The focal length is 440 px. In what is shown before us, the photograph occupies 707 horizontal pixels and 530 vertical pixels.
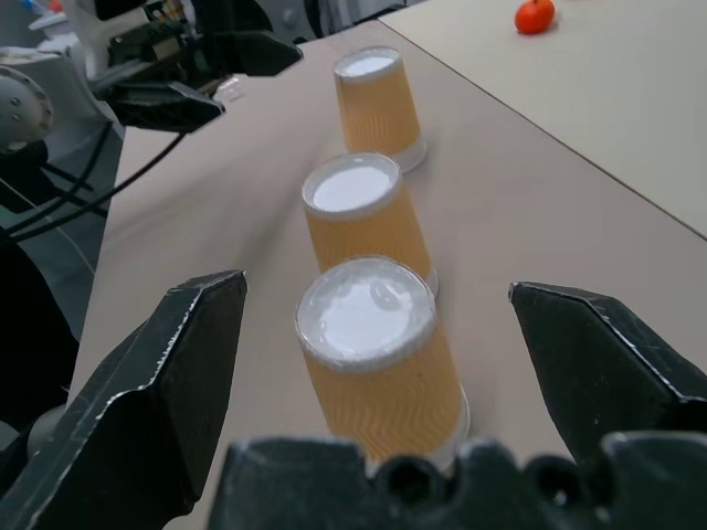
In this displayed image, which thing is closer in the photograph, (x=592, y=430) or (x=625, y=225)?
(x=592, y=430)

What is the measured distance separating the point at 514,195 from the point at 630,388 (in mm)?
271

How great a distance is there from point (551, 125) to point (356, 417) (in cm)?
31.8

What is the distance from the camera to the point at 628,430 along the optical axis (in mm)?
66

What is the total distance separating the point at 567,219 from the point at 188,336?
281 mm

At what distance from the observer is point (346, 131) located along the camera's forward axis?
0.353 meters

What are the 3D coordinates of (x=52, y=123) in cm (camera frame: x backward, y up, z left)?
(-32.2, 10.5, 22.0)

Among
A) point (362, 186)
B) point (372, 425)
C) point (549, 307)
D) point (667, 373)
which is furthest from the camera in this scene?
point (362, 186)

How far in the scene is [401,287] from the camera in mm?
164

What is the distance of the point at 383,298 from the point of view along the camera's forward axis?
163mm

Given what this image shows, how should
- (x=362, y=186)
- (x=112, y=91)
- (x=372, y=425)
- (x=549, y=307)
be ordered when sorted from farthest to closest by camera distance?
(x=112, y=91) > (x=362, y=186) > (x=372, y=425) > (x=549, y=307)

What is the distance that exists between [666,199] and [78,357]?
40.9 centimetres

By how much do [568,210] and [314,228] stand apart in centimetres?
18.1

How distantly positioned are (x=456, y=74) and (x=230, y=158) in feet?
0.864

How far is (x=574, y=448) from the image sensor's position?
7.8cm

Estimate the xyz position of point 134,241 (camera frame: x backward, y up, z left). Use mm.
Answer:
(-391, 21, 192)

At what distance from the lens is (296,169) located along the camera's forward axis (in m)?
0.413

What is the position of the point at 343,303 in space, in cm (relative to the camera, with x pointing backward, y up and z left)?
(-16.7, -1.5, 0.2)

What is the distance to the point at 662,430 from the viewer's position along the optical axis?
60 millimetres

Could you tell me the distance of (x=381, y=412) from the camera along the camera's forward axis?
0.158 metres

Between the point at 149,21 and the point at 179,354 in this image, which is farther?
the point at 149,21

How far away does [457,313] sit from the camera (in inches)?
10.06

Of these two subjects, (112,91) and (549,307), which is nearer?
(549,307)
